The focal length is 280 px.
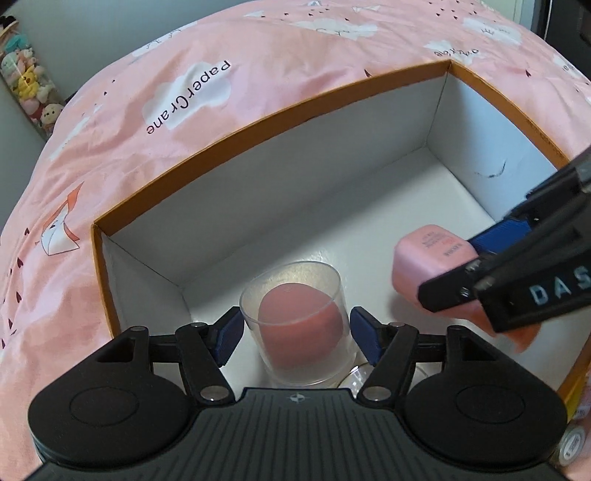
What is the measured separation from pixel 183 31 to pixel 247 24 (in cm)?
18.5

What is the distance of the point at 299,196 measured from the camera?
0.22 metres

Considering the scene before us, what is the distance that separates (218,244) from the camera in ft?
0.69

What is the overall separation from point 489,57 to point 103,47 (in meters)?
1.91

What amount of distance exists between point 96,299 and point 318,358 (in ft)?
0.66

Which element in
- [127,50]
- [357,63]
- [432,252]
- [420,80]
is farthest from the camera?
[127,50]

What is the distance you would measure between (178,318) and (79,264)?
132 millimetres

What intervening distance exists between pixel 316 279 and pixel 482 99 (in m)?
0.20

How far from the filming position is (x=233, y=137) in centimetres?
13.9

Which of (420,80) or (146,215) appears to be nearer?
(146,215)

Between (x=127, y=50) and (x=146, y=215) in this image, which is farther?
(x=127, y=50)

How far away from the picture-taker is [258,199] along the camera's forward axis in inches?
7.66

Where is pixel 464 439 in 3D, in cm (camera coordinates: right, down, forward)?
(3.5, 4.1, 3.9)

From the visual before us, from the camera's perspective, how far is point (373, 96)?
0.550 feet

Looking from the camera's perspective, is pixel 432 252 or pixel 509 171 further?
pixel 509 171

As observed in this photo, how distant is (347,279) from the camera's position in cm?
21.8

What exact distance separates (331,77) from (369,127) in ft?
0.63

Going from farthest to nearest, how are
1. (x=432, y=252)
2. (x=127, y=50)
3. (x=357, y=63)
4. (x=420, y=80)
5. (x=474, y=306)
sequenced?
(x=127, y=50) → (x=357, y=63) → (x=420, y=80) → (x=432, y=252) → (x=474, y=306)

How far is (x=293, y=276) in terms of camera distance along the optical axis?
5.93 inches

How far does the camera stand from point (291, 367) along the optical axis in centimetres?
13.3

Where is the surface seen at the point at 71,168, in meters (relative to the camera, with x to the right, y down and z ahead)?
(-0.372, -0.130, 0.329)

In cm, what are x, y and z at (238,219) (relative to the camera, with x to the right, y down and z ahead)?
(-4.3, -2.0, 20.0)

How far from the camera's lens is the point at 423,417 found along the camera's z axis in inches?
1.94
